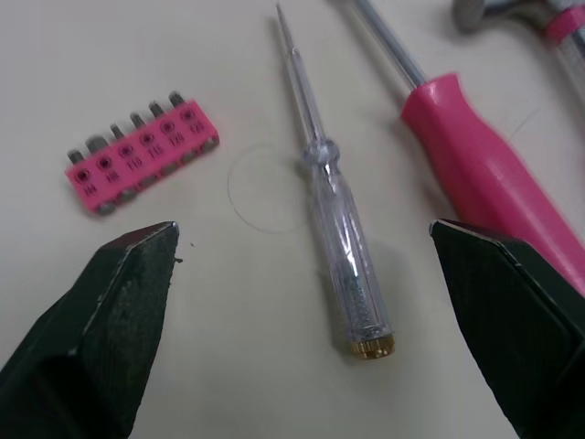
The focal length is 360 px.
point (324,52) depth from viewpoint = 5 in
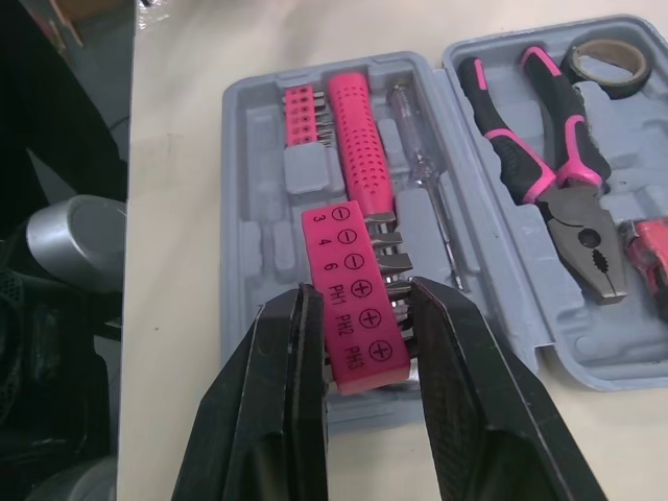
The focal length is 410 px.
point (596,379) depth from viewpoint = 6 in
